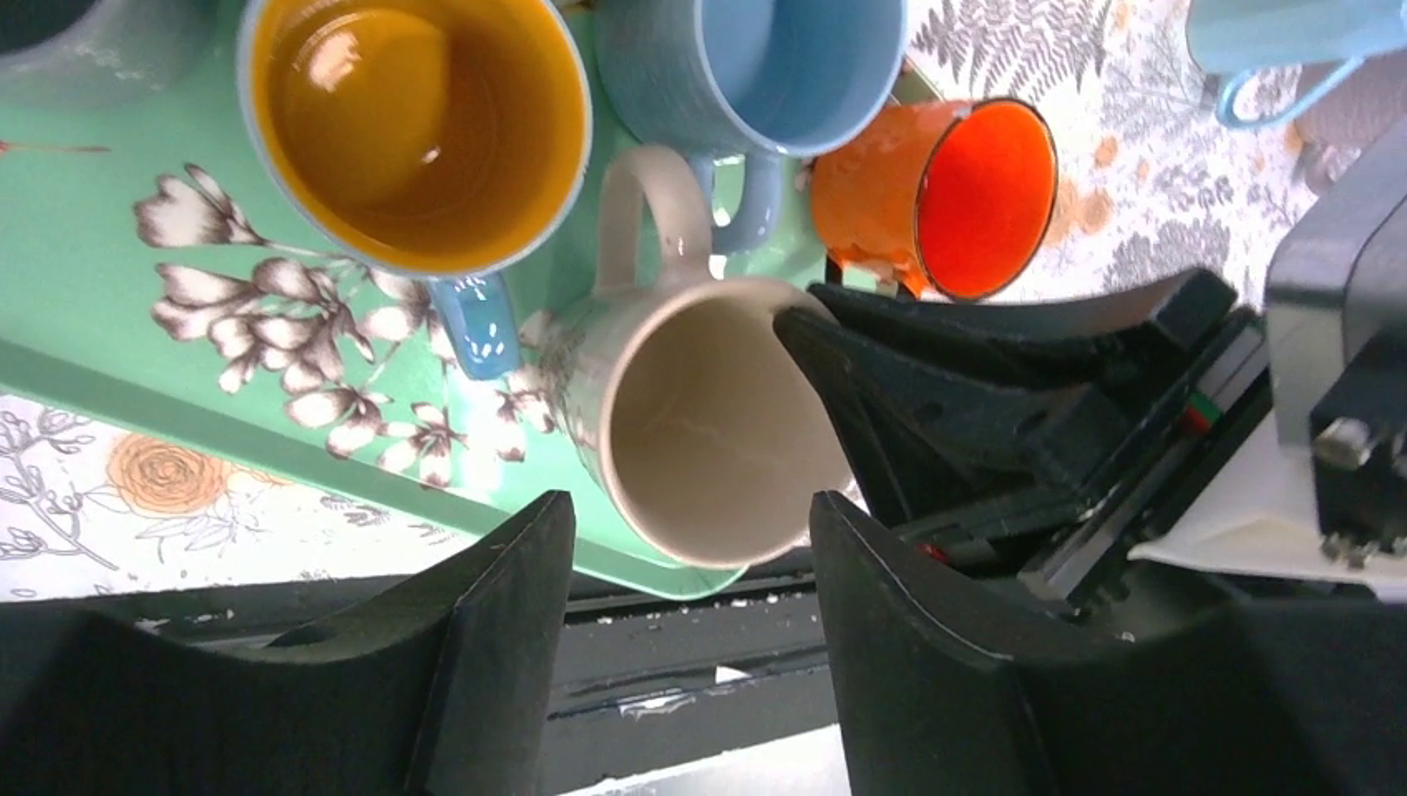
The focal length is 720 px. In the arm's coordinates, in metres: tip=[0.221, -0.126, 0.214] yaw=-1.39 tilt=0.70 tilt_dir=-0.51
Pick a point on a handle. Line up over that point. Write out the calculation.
Handle: at (652, 181)
Where the gripper would land: (600, 409)
Error right in the picture ≈ 0.031 m
Error up in the picture ≈ 0.057 m
Picture right, in the arm's axes = (cos(yaw), sin(yaw)) = (cos(-1.39), sin(-1.39)) = (0.180, -0.984)
Picture up, in the arm's axes = (-sin(yaw), cos(yaw)) = (0.984, 0.180)
Move = error right * picture right + error up * picture up = 0.031 * (0.180, -0.984) + 0.057 * (0.984, 0.180) = (0.062, -0.020) m
New position = tip + move = (0.221, -0.126) + (0.062, -0.020) = (0.283, -0.146) m
Distance to move = sqrt(0.062^2 + (-0.020)^2) = 0.065 m
Lined up to begin with (within 0.02 m)? 0.065 >= 0.02, so no
